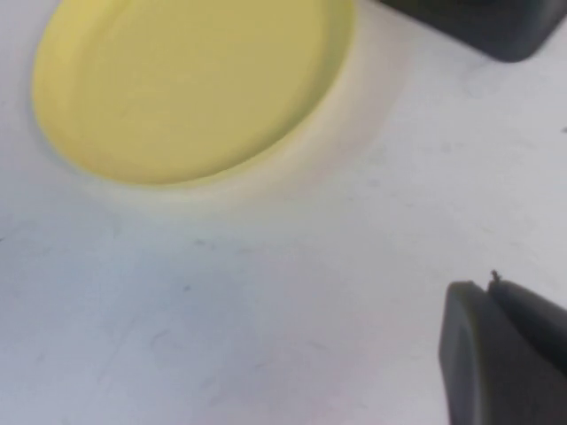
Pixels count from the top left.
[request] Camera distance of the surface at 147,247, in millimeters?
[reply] 282 mm
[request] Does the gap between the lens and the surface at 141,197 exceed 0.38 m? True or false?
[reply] false
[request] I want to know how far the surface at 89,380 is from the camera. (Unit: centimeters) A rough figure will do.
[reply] 26 cm
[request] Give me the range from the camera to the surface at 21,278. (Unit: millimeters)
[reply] 287 mm
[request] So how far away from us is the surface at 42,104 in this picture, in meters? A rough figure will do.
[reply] 0.32 m
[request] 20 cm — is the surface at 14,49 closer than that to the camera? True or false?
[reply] false
